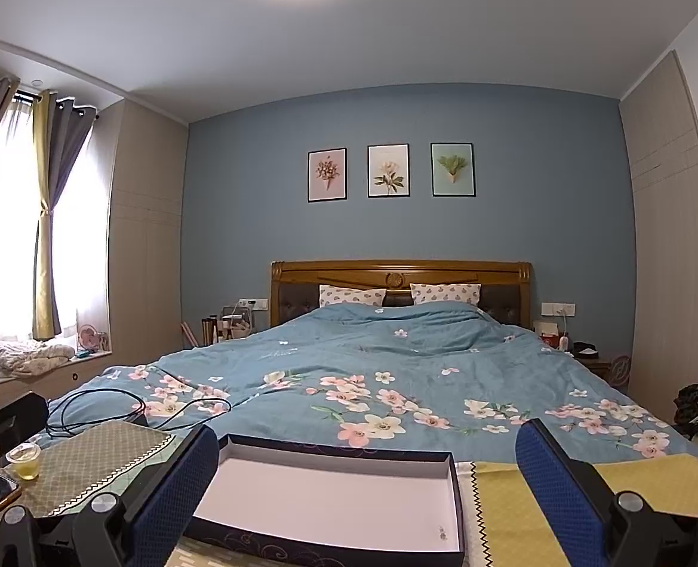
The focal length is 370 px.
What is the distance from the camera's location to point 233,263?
2.850 meters

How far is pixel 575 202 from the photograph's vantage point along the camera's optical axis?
2.189m

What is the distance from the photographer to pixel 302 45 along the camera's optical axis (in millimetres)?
1981

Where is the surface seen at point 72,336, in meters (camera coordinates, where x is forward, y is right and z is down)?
(2.157, -2.079, 0.328)

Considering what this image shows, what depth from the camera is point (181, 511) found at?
0.075 metres

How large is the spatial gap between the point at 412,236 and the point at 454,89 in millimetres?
1201

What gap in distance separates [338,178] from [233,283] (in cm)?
115.7

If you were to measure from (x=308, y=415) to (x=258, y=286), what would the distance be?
2.186m

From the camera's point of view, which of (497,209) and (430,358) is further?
(497,209)

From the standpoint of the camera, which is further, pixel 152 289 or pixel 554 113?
pixel 152 289

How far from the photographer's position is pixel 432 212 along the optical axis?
2.453 metres

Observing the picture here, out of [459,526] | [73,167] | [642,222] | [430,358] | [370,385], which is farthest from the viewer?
[73,167]

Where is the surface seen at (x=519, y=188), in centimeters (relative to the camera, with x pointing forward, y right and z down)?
(229.6, 116.8, -68.8)

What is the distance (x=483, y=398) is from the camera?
37.67 inches

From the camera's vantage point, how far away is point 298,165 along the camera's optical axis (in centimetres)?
270.5

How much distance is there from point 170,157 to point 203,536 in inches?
125.47

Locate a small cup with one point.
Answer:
(23, 460)

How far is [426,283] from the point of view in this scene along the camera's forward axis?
7.742 feet
